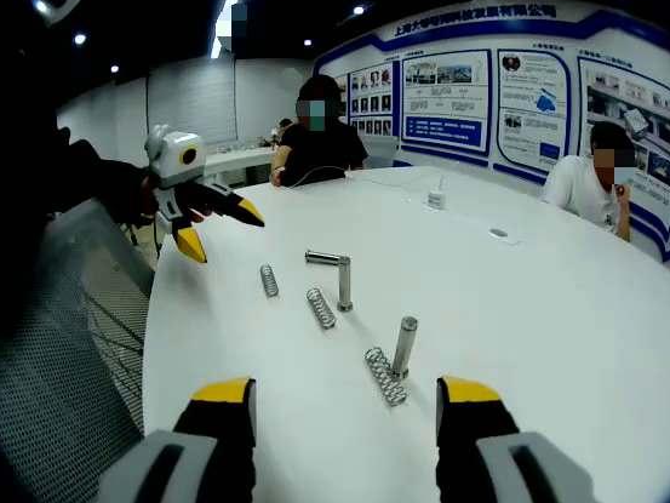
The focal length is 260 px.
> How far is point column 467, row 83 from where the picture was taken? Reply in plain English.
Point column 467, row 83 appears at a camera distance of 176.0 centimeters.
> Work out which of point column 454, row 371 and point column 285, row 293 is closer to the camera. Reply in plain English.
For point column 454, row 371 versus point column 285, row 293, closer to the camera is point column 454, row 371.
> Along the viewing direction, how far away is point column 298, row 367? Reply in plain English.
In camera coordinates, point column 298, row 367 has a depth of 19.3 centimeters.
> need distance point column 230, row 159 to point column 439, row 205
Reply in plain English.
The real-world distance between point column 230, row 159 and point column 439, row 205 is approximately 190.8 centimeters.
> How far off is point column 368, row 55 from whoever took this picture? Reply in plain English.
The distance between the camera and point column 368, row 55 comes out to 273.6 centimeters.
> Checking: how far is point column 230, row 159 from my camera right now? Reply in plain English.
The camera sees point column 230, row 159 at a depth of 193.5 centimeters.
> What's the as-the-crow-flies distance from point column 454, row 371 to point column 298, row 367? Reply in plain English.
In the real scene, point column 454, row 371 and point column 298, row 367 are separated by 13.0 centimeters, point to point.
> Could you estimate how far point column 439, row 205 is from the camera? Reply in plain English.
Relative to the camera, point column 439, row 205 sits at a depth of 54.0 centimeters.
